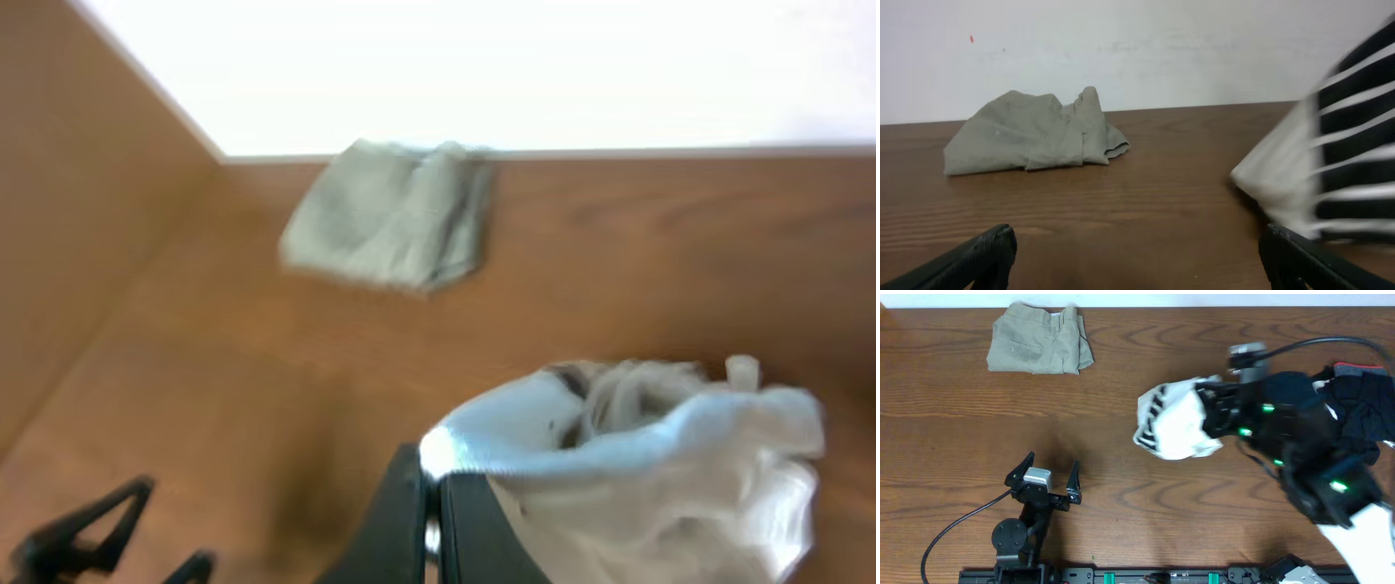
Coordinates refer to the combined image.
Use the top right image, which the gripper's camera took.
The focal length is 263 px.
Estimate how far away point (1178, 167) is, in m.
0.431
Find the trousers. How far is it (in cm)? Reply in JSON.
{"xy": [1033, 141], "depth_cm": 42.0}
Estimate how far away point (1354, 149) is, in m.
0.225
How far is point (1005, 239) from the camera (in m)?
0.088
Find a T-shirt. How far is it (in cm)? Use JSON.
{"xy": [1338, 161], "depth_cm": 23.4}
